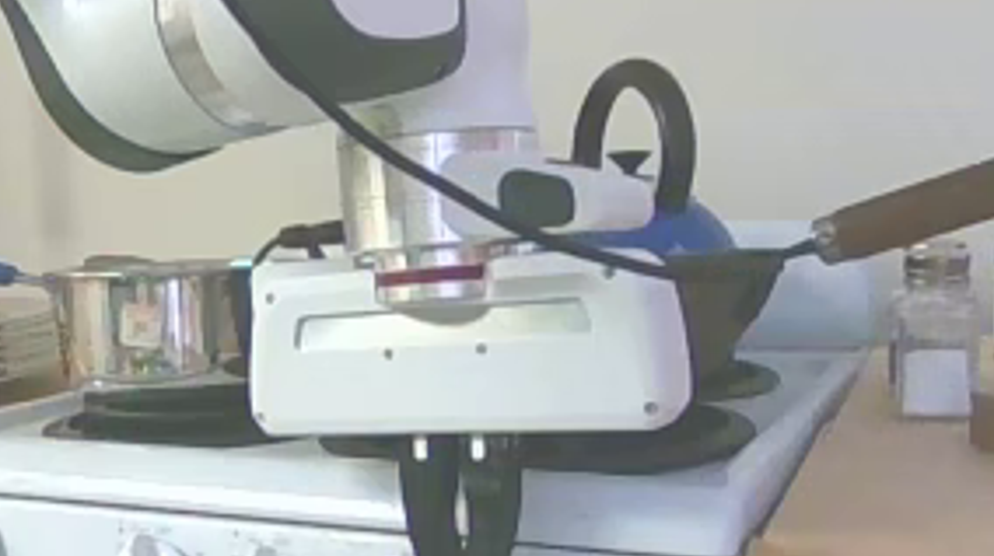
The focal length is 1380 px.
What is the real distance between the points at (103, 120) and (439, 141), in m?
0.137
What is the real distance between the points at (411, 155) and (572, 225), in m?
0.072
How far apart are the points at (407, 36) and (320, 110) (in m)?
0.042
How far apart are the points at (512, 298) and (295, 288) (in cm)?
10.6
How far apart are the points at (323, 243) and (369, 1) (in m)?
0.155
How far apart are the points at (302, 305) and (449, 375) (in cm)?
8.0
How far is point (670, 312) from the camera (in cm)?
55.0
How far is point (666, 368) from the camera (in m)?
0.538
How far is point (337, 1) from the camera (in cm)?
48.6
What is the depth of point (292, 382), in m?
0.629
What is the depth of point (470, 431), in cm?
58.8
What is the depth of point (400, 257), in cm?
58.0
